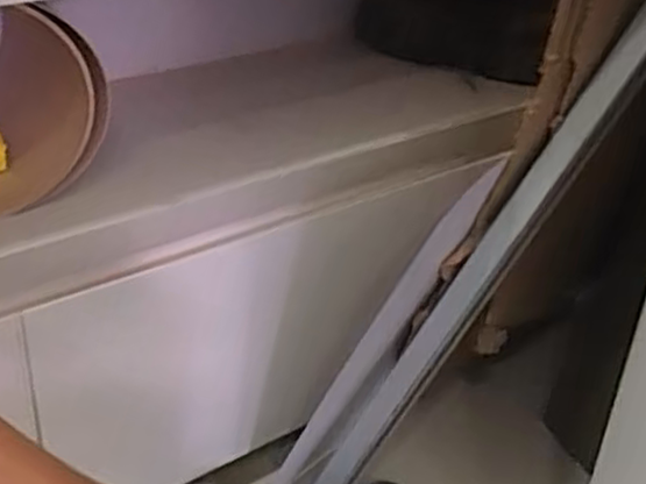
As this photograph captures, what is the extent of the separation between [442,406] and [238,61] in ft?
1.748

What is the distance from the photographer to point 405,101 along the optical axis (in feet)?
3.333

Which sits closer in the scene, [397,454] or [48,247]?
[48,247]

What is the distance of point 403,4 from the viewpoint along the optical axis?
1136 millimetres

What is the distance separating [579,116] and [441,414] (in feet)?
1.697

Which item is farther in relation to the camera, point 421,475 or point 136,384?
point 421,475

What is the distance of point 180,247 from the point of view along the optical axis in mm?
769

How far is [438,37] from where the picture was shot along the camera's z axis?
117.5cm

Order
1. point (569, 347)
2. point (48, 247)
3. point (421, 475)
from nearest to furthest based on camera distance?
point (48, 247), point (421, 475), point (569, 347)

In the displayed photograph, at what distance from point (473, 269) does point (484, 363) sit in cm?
37.3

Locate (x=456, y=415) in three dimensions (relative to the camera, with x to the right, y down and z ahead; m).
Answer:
(0.180, 0.234, 1.142)

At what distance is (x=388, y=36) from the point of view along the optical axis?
1195 mm

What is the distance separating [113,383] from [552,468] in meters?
0.575

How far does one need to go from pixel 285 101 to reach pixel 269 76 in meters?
0.092

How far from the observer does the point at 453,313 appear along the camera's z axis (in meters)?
0.862

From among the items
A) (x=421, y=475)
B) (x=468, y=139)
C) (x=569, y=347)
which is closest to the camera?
(x=468, y=139)

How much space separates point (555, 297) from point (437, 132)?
287 millimetres

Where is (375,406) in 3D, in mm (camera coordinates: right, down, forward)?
(56, 175, 902)

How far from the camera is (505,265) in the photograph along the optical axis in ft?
2.718

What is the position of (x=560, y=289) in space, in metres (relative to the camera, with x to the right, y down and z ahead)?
(0.300, 0.060, 1.074)

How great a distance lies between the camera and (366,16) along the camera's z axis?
3.855 ft

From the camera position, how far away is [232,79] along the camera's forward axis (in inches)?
40.11

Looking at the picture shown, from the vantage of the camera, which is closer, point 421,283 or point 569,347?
point 421,283
